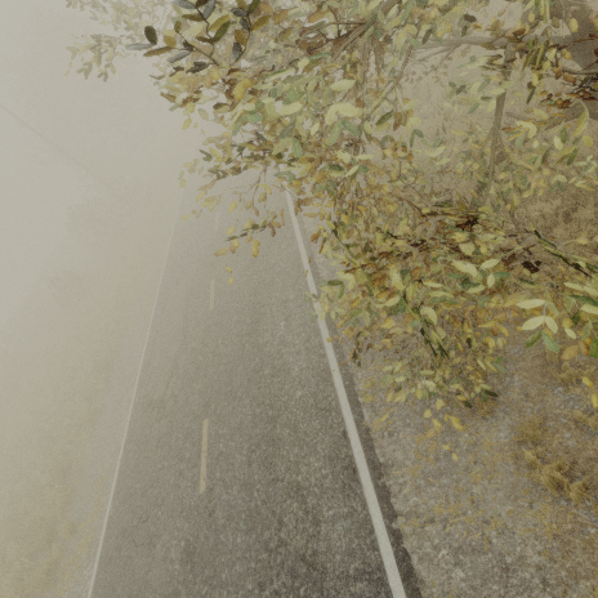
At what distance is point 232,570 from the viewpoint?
24.1ft

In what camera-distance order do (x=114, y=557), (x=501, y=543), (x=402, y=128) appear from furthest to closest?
1. (x=402, y=128)
2. (x=114, y=557)
3. (x=501, y=543)

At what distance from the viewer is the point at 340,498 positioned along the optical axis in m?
6.96

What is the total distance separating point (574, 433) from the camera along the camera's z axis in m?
5.66

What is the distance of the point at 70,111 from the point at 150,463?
3337 cm

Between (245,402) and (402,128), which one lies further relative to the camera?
(402,128)

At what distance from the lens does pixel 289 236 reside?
515 inches

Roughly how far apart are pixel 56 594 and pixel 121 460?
3.21 m

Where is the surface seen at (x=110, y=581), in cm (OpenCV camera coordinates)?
(-412, 609, 919)

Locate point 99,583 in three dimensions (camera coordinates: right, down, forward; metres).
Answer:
(-4.45, 6.27, 9.41)

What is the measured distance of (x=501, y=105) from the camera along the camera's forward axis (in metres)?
4.08

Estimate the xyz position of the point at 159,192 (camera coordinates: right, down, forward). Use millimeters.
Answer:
(-9815, -7481, 27837)

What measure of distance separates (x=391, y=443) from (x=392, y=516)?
1.09m

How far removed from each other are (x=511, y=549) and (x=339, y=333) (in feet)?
16.0

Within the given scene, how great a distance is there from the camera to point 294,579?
6.62 meters

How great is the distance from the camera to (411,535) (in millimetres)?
6165

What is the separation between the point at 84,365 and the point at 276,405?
12879 millimetres

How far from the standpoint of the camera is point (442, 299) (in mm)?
3398

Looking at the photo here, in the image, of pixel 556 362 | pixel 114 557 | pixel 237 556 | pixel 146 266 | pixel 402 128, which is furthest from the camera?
pixel 146 266

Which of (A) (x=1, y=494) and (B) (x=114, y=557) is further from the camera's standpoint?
(A) (x=1, y=494)

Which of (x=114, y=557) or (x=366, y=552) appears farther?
(x=114, y=557)

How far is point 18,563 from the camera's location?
38.4 ft
